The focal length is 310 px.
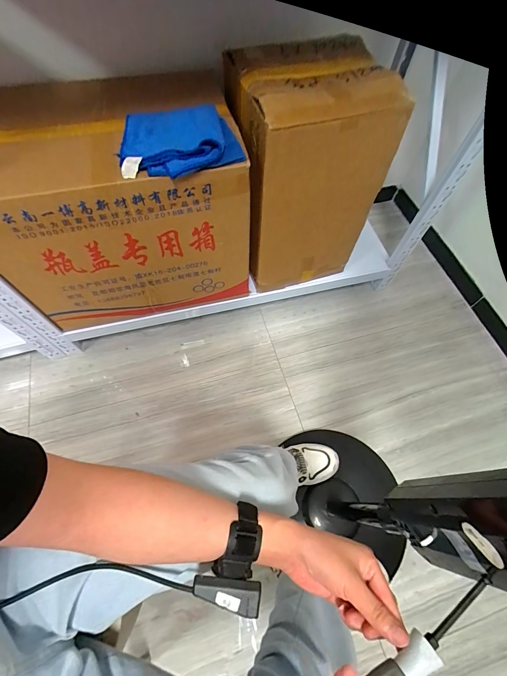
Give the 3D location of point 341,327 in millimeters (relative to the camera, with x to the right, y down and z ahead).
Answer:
(329, -40, 1140)

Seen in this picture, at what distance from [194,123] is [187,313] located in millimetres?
532

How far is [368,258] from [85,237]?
2.989ft

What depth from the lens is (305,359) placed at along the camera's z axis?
107.4 cm

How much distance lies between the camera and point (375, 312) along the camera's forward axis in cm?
117.4

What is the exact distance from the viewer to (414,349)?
3.636ft

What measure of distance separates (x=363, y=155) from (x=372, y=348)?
2.118ft

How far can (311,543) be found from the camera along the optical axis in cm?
31.9

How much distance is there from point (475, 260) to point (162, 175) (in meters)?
1.167

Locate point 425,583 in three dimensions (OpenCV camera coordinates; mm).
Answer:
(448, 639, 798)

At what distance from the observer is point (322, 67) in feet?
2.037

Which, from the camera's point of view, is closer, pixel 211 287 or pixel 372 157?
pixel 372 157

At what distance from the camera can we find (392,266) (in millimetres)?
1081

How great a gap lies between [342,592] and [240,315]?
906mm

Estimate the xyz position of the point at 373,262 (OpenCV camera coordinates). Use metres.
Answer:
(0.442, -0.279, 1.131)

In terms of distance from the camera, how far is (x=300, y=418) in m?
0.976

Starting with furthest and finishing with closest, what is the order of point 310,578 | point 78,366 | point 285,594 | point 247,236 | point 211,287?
point 78,366
point 211,287
point 247,236
point 285,594
point 310,578

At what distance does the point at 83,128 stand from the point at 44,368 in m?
0.766

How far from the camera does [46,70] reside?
2.493ft

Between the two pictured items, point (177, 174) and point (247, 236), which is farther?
point (247, 236)

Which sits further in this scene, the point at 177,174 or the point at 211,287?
the point at 211,287

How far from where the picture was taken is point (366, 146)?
2.074 ft

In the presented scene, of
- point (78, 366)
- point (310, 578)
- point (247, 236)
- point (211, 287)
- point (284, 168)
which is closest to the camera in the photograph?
point (310, 578)
